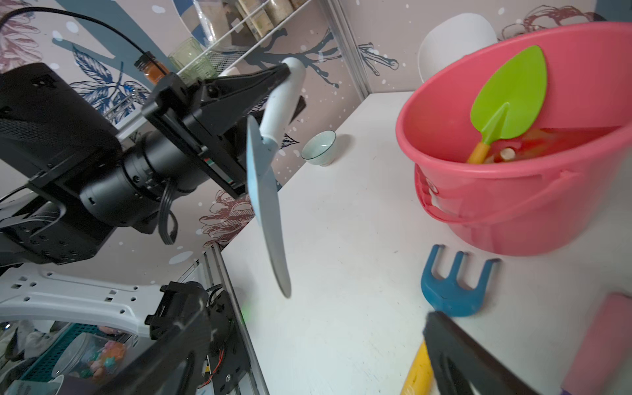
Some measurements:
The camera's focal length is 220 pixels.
Operator: Suppose a cable pulls the green spade at (510, 99) and the pink handle at (563, 183) toward the lens at the same speed. Does the green spade at (510, 99) arrive first?
Robot: No
Operator: If the left and right halves of the photo were swapped, would the pink handle at (563, 183) end up in the right half?
Robot: No
Operator: Using top-left origin pixel coordinates, which of the pink handle at (563, 183) or the green spade at (510, 99) has the minimum vertical coordinate?
Robot: The green spade
Operator: Suppose the green spade at (510, 99) was the goal and the gripper had been traveling to the left as the camera sees it. Has it stopped short or overshot?
Robot: Overshot
Operator: Someone ordered these by distance from the lens, farthest first: the green spade at (510, 99), then the pink handle at (563, 183). Is that wrong or correct?
Robot: Correct
